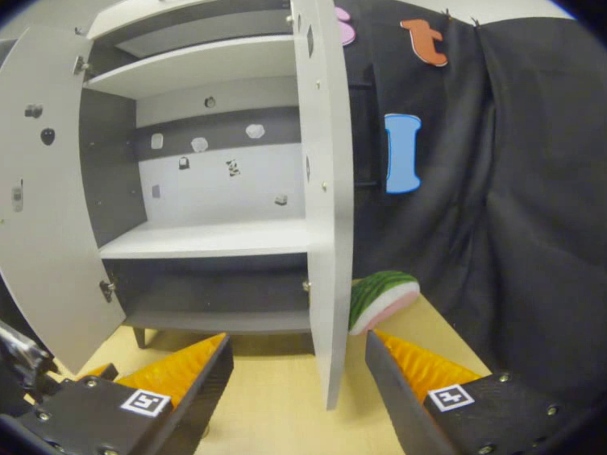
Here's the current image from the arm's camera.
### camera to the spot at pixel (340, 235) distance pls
21.0 centimetres.

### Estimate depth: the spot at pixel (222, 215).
76.5 centimetres.

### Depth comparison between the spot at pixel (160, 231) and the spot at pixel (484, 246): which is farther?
The spot at pixel (484, 246).

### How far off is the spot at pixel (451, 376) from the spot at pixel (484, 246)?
108.9 centimetres.

